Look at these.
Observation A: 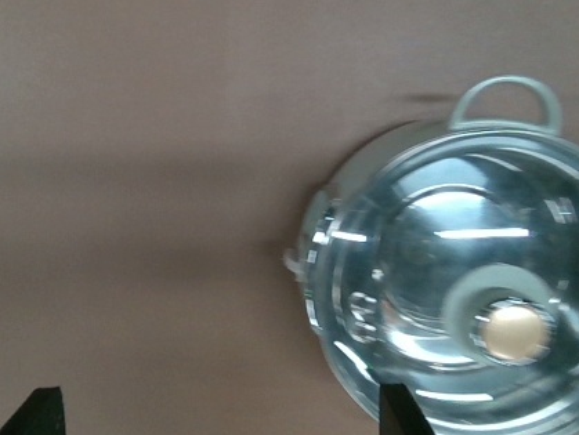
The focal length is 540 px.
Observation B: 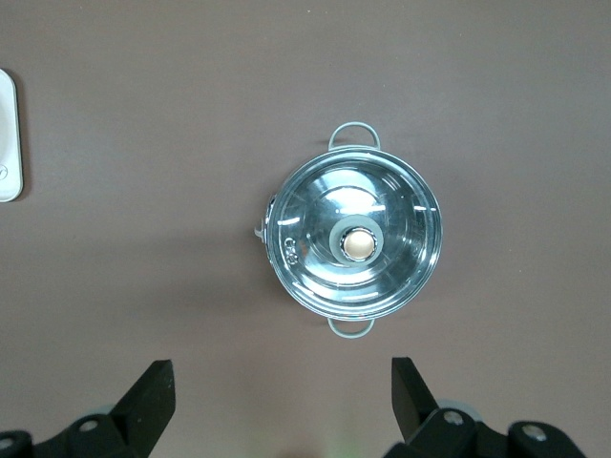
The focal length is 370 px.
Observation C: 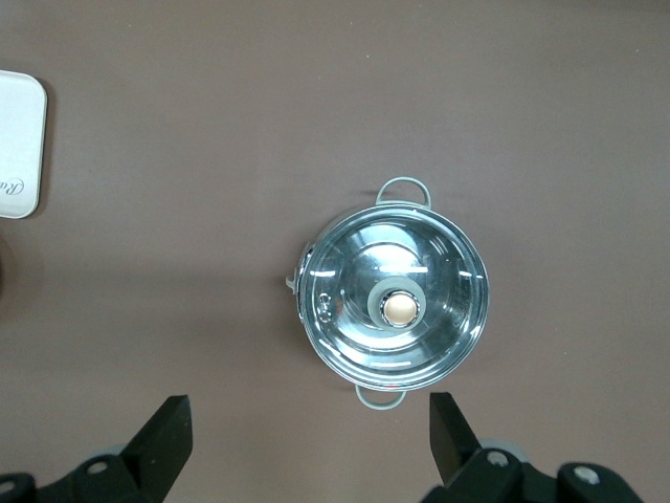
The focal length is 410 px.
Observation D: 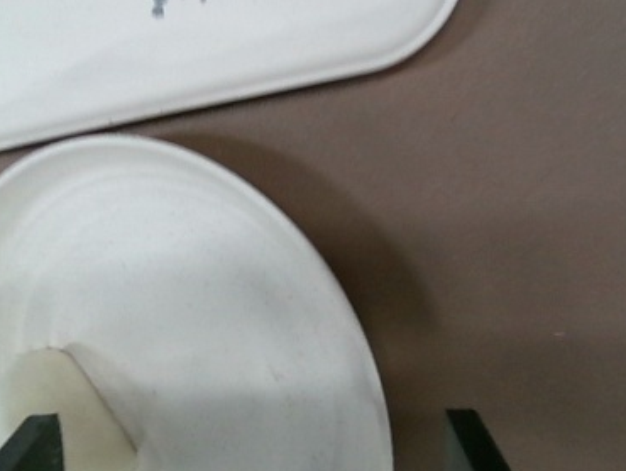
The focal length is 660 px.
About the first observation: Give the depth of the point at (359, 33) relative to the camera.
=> 18.8 inches
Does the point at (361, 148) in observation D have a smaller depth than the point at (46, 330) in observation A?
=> Yes
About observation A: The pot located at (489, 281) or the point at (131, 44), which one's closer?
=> The pot located at (489, 281)
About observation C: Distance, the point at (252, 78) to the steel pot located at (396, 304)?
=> 16.3 inches
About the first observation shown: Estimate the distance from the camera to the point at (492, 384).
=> 17.8 inches
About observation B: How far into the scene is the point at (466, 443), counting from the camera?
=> 3.7 inches
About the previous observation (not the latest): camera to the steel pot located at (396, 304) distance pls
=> 18.4 inches
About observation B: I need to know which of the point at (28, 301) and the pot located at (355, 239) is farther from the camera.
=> The point at (28, 301)
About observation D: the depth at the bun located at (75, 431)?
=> 9.6 inches
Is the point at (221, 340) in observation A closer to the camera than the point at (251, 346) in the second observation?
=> Yes
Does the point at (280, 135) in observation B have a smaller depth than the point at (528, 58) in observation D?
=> No
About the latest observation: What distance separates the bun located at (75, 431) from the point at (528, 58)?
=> 8.0 inches
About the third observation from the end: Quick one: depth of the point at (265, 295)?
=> 26.0 inches
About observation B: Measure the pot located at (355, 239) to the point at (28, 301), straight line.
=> 24.2 inches
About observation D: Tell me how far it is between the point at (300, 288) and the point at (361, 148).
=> 2.0 inches
